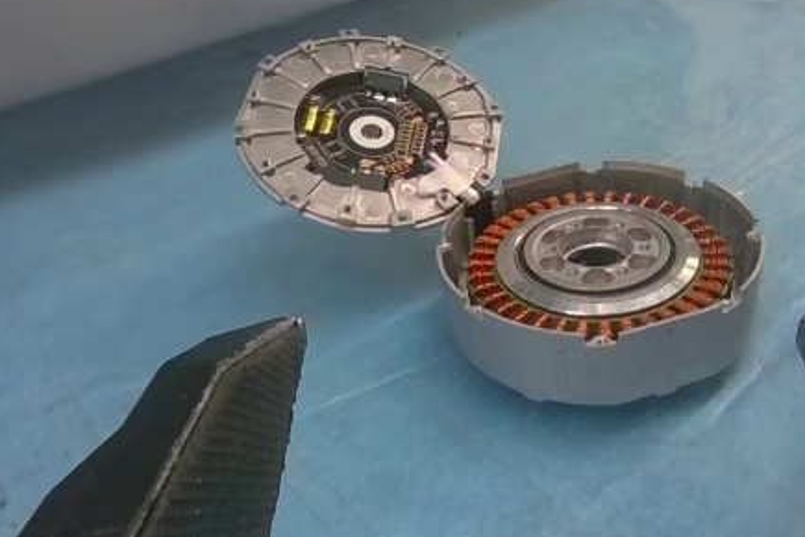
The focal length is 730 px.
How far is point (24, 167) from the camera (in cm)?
38.8
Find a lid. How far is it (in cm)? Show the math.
Pixel: (363, 130)
Endpoints: (238, 114), (497, 150)
Size in the image = sqrt((497 - 238)^2 + (150 - 114)^2) = 261 px
Physical size: about 8.8 cm
Depth = focal length * physical size / size in the image = 730 * 8.8 / 261 = 24.6 cm
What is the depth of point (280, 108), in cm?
24.7
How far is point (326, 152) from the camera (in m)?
0.245
